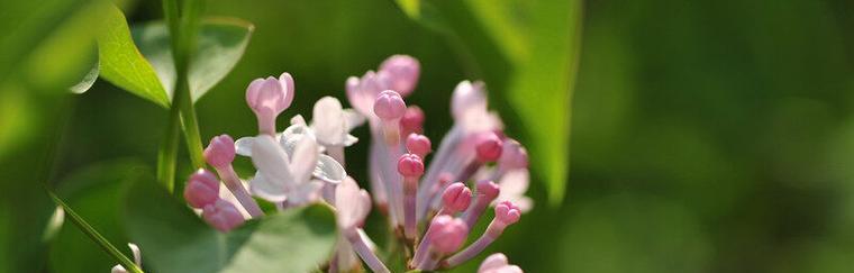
the white flower at [290, 147] length: 1.4 cm
which nearer the white petal at [270, 167] or the slender flower tube at [390, 149]: The white petal
grip width for the slender flower tube at [390, 149]: 0.3 cm
the slender flower tube at [390, 149] actual length: 2.0 cm
